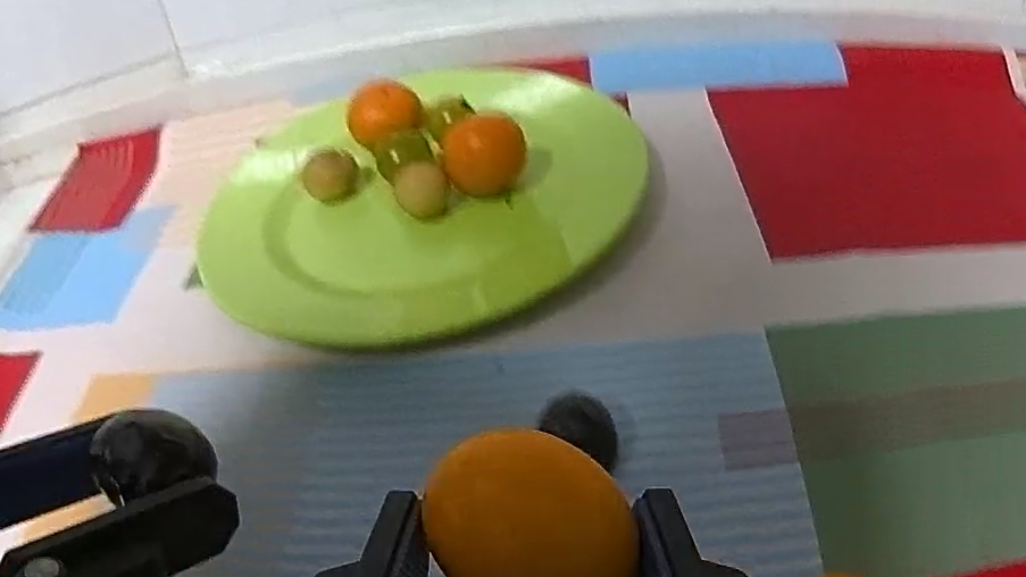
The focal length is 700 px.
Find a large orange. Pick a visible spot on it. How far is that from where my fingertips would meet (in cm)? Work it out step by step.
Where the fingertips would meet: at (534, 514), depth ≈ 12.9 cm
Large orange: at (382, 106), depth ≈ 34.6 cm
Forward = object depth - fingertip depth = 34.6 - 12.9 = 21.7 cm
Right of the fingertips ≈ -7.7 cm
Down from the fingertips ≈ -14.8 cm
Total distance = sqrt(forward^2 + right^2 + down^2) = sqrt(21.7^2 + (-7.7)^2 + (-14.8)^2) = 27.4 cm
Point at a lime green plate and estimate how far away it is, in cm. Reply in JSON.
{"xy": [350, 275], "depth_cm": 29.8}
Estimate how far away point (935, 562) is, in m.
0.18
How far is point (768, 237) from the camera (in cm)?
28.7
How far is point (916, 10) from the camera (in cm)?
36.1
